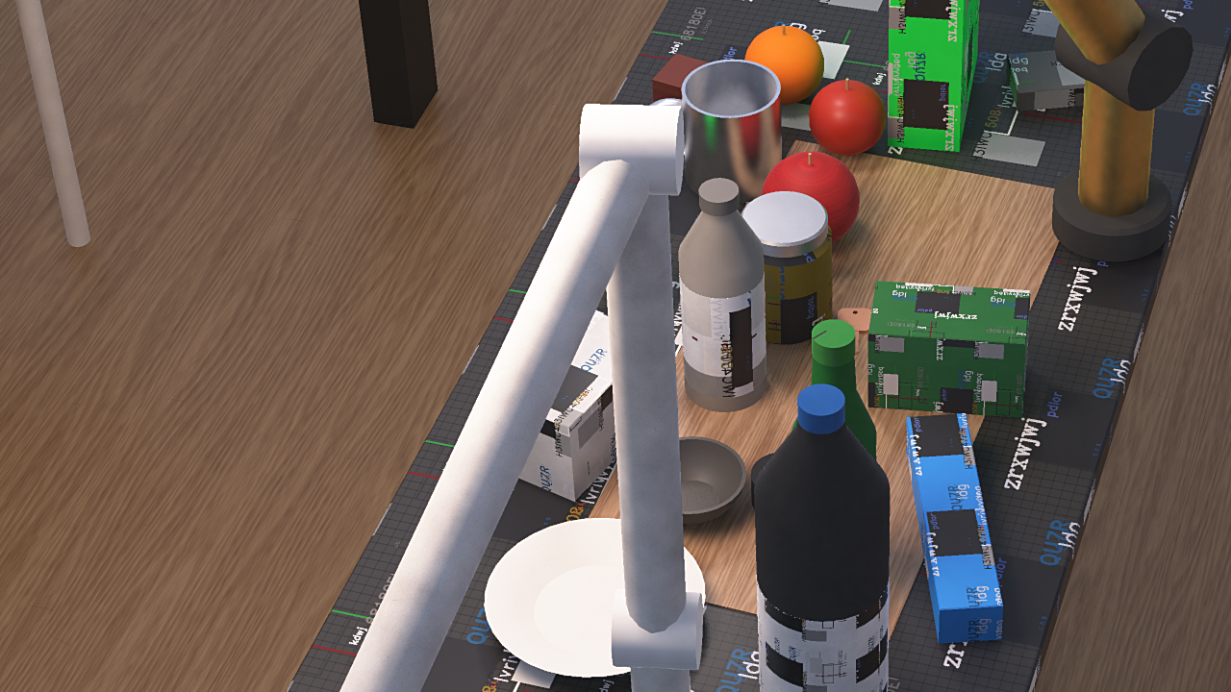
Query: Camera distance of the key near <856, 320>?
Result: 2.43 metres
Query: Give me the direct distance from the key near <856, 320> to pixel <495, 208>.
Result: 1.37 metres
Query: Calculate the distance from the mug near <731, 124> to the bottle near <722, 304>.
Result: 0.26 metres
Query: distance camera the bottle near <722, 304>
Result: 2.28 metres
